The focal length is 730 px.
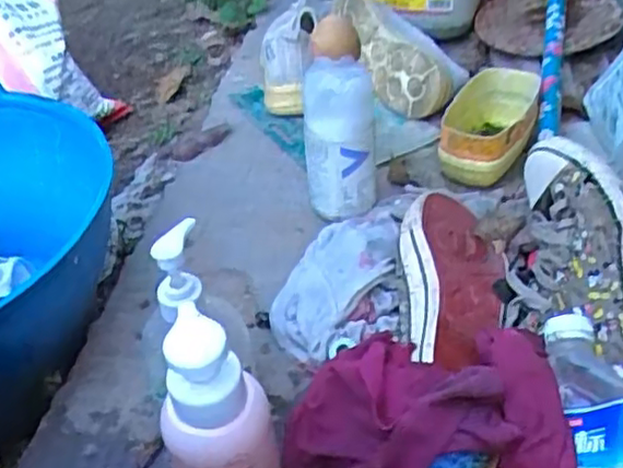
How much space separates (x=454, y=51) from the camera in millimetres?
1007

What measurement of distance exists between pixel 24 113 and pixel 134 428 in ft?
1.163

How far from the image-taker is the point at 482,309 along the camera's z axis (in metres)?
0.578

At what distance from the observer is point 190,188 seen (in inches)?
32.30

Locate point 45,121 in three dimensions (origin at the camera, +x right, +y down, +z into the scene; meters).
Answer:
(-0.264, -0.111, 0.725)

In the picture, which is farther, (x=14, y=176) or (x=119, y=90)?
(x=119, y=90)

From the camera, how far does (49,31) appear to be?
0.934m

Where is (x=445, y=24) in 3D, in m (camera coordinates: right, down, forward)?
(0.182, -0.284, 0.984)

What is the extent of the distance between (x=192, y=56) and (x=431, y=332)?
0.796 meters

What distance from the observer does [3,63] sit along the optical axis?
899mm

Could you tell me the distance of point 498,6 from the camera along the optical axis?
1.023 meters

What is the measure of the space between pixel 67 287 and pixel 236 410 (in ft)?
0.613

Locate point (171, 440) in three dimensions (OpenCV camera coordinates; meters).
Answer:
(-0.084, 0.124, 0.439)

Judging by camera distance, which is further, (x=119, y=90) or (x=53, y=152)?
(x=119, y=90)

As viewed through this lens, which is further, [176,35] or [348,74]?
[176,35]

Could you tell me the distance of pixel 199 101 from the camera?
3.466 feet

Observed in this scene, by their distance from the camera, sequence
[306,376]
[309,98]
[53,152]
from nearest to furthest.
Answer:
[306,376], [309,98], [53,152]

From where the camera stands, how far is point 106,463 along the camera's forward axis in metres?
0.532

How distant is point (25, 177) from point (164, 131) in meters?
0.267

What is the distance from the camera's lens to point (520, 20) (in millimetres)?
954

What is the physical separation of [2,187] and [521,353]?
0.566m

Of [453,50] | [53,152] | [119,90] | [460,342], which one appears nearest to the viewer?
[460,342]

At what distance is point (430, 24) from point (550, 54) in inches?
8.47
